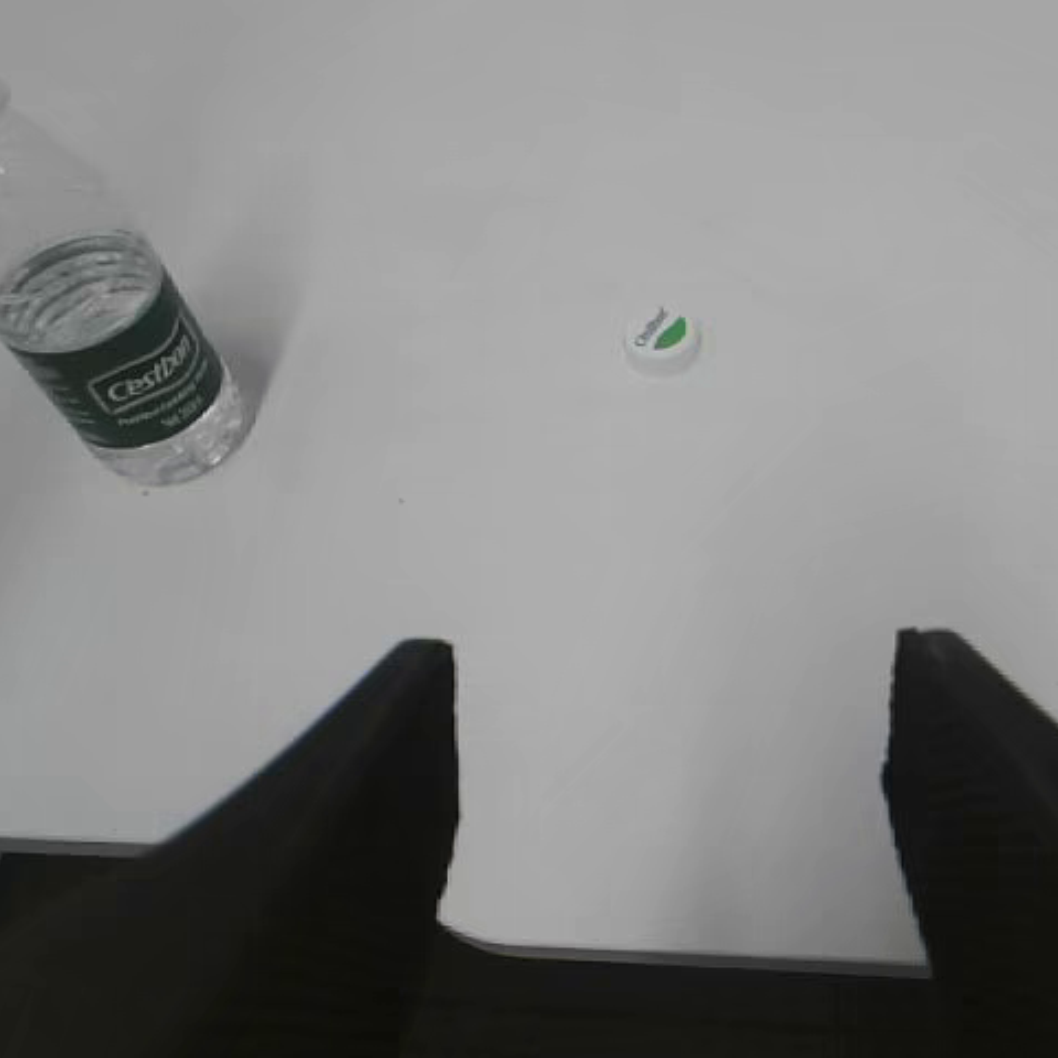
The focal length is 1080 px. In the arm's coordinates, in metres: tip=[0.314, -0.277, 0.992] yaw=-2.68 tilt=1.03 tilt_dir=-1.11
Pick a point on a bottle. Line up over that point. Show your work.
Bottle: pixel (76, 292)
Going straight down, the gripper lands at: (676, 1043)
Offset right in the picture ≈ -0.191 m
Offset up in the picture ≈ 0.210 m
Picture right, in the arm's axes = (cos(yaw), sin(yaw)) = (cos(-2.68), sin(-2.68)) = (-0.895, -0.445)
Picture up, in the arm's axes = (-sin(yaw), cos(yaw)) = (0.445, -0.895)
Move = offset right · picture right + offset up · picture up = -0.191 · (-0.895, -0.445) + 0.210 · (0.445, -0.895) = (0.264, -0.103) m
Target = tip + move = (0.314, -0.277) + (0.264, -0.103) = (0.578, -0.380) m
Length of the move = √(0.264² + (-0.103)²) = 0.283 m
Lined up already (within 0.02 m)? 0.283 ≥ 0.02, so no
